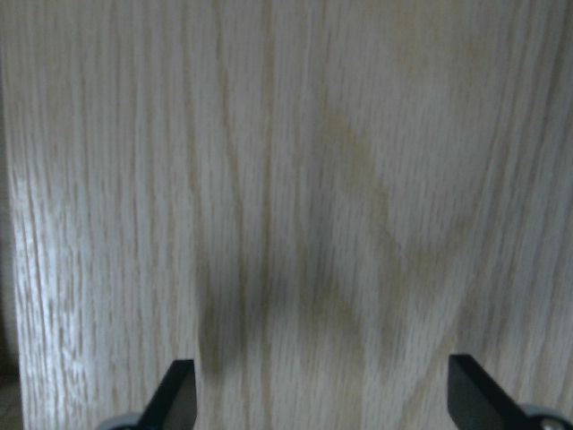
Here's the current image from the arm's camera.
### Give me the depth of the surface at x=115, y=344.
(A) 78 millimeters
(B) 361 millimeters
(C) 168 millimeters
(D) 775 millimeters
(C) 168 millimeters

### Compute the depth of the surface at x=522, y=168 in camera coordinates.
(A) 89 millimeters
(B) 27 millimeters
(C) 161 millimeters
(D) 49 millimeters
(C) 161 millimeters

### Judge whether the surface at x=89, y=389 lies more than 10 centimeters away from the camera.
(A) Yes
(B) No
(A) Yes

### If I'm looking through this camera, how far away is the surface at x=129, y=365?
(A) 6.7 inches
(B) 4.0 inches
(A) 6.7 inches

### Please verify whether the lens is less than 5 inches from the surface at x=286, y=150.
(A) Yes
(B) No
(B) No

